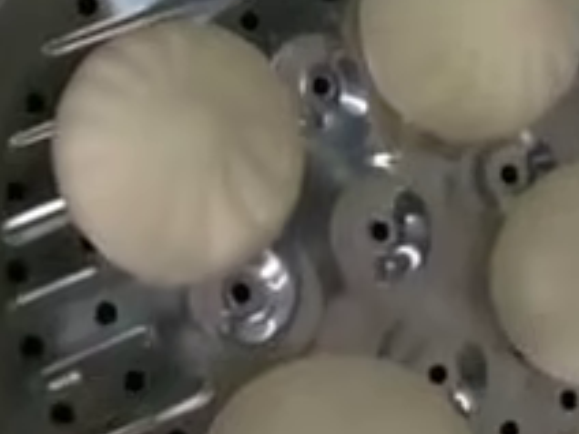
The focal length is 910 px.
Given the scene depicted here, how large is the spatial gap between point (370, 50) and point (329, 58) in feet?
0.050

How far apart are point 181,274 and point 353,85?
0.298ft

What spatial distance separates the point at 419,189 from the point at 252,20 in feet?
0.257

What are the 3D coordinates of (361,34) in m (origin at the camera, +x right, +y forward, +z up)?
(0.023, 0.300, 0.058)

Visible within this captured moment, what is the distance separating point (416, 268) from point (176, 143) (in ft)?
0.323

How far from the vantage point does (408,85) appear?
0.955 feet

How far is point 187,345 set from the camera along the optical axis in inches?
11.19

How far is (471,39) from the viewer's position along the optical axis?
281 millimetres

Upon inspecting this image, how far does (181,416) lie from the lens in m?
0.281

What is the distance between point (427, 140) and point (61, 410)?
0.148 m

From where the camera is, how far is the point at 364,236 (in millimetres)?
301

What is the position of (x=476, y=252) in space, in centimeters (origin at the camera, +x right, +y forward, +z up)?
(6.4, 30.9, -1.2)

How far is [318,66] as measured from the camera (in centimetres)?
30.4

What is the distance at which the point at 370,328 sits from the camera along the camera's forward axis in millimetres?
298

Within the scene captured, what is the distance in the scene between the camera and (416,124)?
0.299 metres

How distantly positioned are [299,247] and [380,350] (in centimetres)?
4.4

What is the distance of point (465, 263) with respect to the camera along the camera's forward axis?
1.009 feet

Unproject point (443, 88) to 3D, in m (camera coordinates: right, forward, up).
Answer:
(0.048, 0.287, 0.039)
